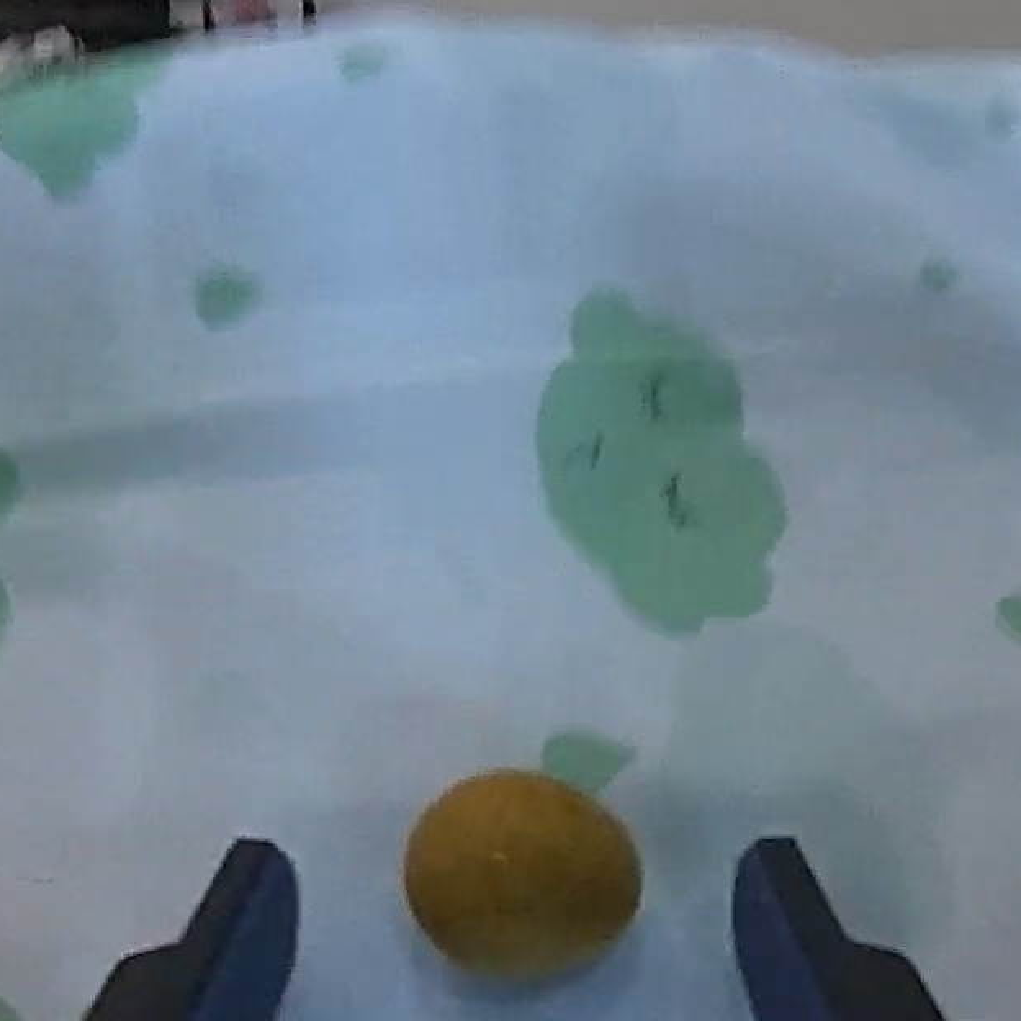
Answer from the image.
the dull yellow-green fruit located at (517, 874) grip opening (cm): 3
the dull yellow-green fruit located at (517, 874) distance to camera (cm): 11
